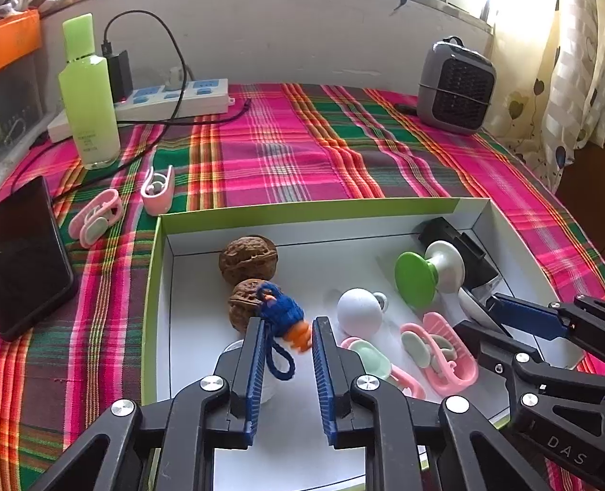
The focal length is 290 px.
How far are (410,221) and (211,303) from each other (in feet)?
0.468

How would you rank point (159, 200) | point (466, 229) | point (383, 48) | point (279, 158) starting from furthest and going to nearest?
point (383, 48)
point (279, 158)
point (466, 229)
point (159, 200)

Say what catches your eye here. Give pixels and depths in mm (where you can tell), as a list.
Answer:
- black phone [27,257]
- power strip [173,99]: 295 mm
- green bottle [90,95]: 184 mm
- white knob [359,309]: 140 mm
- grey heater [455,85]: 325 mm

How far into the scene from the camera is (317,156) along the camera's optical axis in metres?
0.266

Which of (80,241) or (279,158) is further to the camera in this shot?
(279,158)

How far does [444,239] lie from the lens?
0.186m

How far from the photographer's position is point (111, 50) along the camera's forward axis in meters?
0.254

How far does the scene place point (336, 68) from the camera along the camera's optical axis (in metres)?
0.496

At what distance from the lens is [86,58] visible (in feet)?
0.537

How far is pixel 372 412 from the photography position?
0.231 feet

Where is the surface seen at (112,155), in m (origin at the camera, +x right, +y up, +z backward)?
(-0.186, 0.091, -0.237)

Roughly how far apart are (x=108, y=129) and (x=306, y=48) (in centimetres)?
39.6

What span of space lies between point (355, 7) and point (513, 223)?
1.517ft

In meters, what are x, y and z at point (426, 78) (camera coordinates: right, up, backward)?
(0.175, 0.231, -0.336)

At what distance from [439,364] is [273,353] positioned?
8.4cm

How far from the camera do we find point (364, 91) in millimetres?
444

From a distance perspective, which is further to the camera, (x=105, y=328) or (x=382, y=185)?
(x=382, y=185)

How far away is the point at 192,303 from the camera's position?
0.154m
